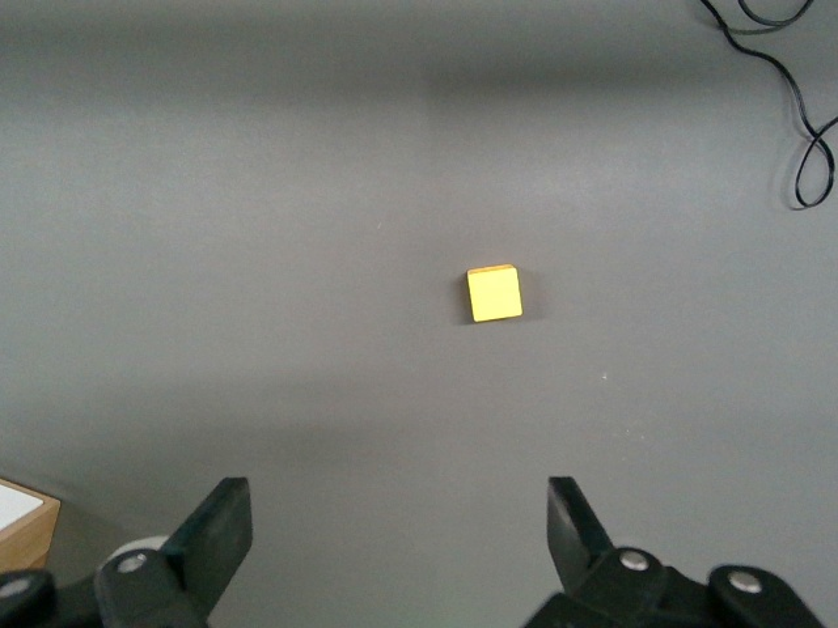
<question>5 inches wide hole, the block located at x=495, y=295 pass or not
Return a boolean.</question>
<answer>true</answer>
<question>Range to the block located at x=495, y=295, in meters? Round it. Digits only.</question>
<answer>0.52</answer>
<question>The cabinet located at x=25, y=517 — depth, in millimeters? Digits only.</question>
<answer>606</answer>
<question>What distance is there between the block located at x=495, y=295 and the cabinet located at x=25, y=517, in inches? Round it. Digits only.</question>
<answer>24</answer>
